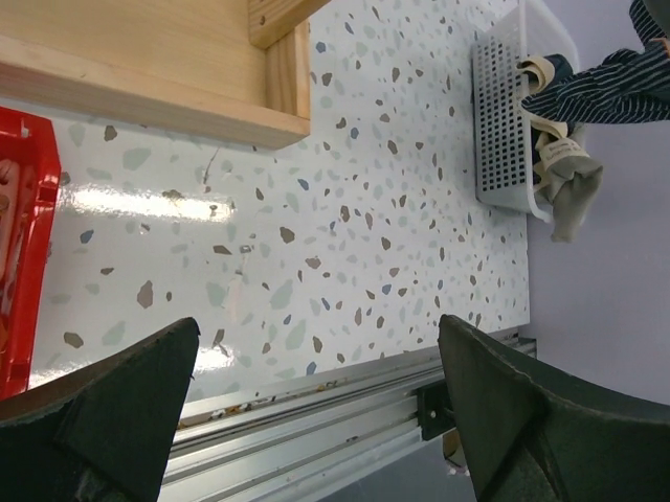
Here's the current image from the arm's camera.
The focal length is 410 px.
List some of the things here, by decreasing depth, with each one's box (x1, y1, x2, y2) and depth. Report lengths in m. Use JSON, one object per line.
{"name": "white plastic basket", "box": [472, 0, 579, 223], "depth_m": 0.626}
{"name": "beige sock", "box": [540, 138, 603, 243], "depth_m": 0.588}
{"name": "wooden tray", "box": [0, 0, 329, 149], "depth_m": 0.368}
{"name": "red plastic basket", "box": [0, 108, 61, 400], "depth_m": 0.230}

